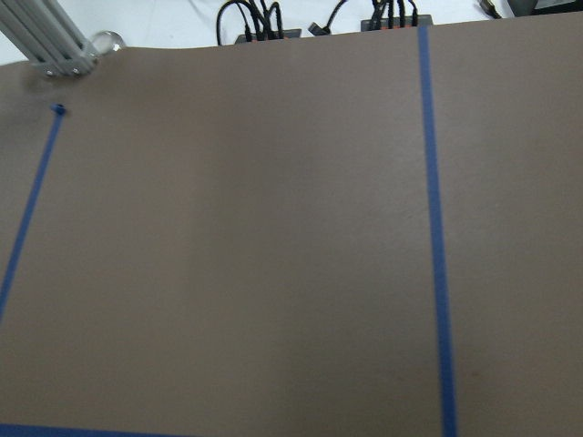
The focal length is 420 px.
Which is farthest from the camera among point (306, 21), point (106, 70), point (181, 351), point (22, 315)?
point (306, 21)

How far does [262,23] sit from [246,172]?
10.09 inches

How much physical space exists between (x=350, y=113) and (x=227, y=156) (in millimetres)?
129

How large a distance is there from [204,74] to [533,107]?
0.33 m

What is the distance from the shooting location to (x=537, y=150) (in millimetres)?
371

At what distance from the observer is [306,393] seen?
1.062ft

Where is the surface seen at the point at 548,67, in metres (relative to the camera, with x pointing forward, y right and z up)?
(0.401, 0.245, 0.143)

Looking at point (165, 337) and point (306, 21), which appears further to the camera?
point (306, 21)

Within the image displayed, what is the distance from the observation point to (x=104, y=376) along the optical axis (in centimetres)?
35.3

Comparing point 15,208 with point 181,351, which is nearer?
point 181,351

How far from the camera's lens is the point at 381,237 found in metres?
0.36

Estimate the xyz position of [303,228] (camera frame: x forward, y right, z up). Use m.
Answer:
(0.377, 0.010, -0.011)

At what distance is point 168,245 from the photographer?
0.39m

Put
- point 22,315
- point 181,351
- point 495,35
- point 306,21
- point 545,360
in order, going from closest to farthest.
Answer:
1. point 545,360
2. point 181,351
3. point 22,315
4. point 495,35
5. point 306,21

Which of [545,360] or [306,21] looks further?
[306,21]

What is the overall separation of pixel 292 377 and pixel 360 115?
25.0 centimetres

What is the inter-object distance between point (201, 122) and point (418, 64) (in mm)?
230

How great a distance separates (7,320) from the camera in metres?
0.39

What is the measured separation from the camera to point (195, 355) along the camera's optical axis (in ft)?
1.14

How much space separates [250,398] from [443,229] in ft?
0.68

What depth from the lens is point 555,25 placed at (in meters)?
0.42

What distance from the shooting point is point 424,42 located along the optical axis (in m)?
0.44

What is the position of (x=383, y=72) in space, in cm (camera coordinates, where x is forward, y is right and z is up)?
(42.9, 9.2, 14.8)
